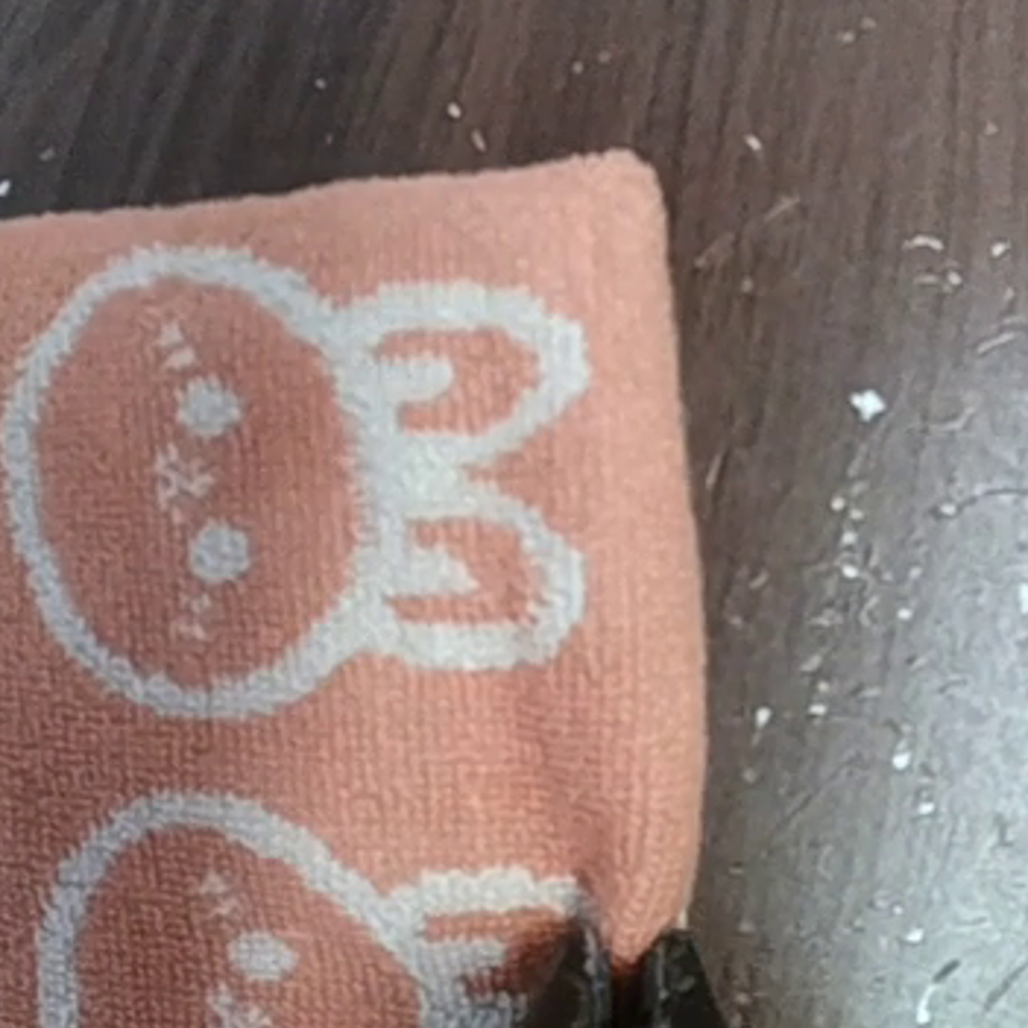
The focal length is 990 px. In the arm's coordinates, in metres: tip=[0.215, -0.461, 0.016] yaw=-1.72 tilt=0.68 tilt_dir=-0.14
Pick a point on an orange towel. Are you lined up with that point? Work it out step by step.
Orange towel: at (174, 604)
Going straight down, the gripper lands at: (624, 965)
Offset right in the image ≈ -0.047 m
Offset up in the image ≈ 0.037 m
Image right, in the arm's axes = (cos(yaw), sin(yaw)) = (cos(-1.72), sin(-1.72)) = (-0.149, -0.989)
Image up, in the arm's axes = (-sin(yaw), cos(yaw)) = (0.989, -0.149)
Move = offset right * image right + offset up * image up = -0.047 * (-0.149, -0.989) + 0.037 * (0.989, -0.149) = (0.044, 0.041) m
Target = tip + move = (0.215, -0.461) + (0.044, 0.041) = (0.259, -0.420) m
Length of the move = sqrt(0.044^2 + 0.041^2) = 0.060 m
Lined up (within 0.02 m)? 0.060 >= 0.02, so no
